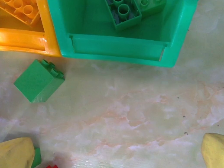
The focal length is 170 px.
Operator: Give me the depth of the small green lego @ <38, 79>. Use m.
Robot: 0.185 metres.
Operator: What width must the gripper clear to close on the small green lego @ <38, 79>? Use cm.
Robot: 4.8 centimetres.
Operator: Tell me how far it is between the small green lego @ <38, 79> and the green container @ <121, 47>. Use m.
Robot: 0.098 metres.
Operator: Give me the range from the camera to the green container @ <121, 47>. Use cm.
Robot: 16.7 centimetres.
